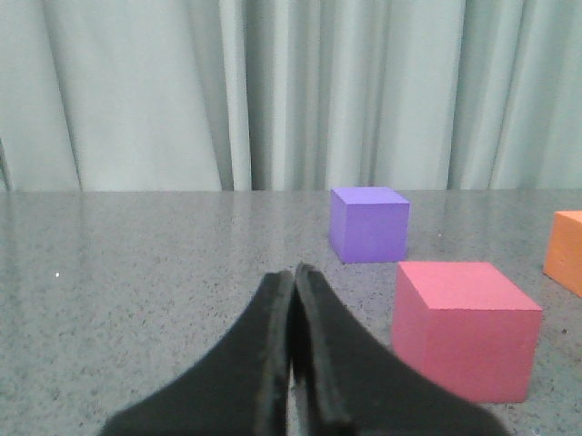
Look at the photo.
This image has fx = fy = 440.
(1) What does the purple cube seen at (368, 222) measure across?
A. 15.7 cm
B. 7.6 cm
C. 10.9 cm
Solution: B. 7.6 cm
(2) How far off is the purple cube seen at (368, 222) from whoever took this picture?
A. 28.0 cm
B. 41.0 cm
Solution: B. 41.0 cm
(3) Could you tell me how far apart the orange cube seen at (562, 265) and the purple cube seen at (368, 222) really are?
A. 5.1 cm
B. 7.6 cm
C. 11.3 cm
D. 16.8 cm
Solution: D. 16.8 cm
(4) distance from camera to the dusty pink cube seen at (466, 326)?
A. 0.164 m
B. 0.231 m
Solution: B. 0.231 m
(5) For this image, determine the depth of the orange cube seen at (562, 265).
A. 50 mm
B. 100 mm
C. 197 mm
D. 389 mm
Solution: D. 389 mm
